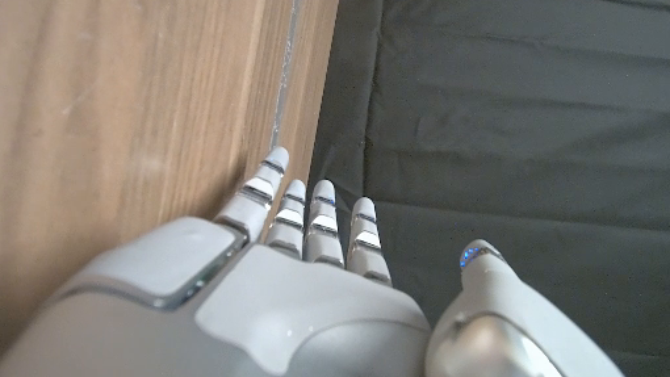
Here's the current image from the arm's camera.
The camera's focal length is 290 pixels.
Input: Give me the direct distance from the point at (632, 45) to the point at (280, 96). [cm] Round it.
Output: about 64 centimeters
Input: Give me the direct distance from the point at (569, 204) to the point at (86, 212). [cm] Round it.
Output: about 66 centimeters
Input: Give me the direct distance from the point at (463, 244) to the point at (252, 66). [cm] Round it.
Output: about 48 centimeters
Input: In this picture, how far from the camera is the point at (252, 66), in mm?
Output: about 191 millimeters
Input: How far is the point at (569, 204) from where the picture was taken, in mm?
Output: about 513 millimeters
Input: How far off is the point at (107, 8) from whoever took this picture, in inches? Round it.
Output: about 3 inches
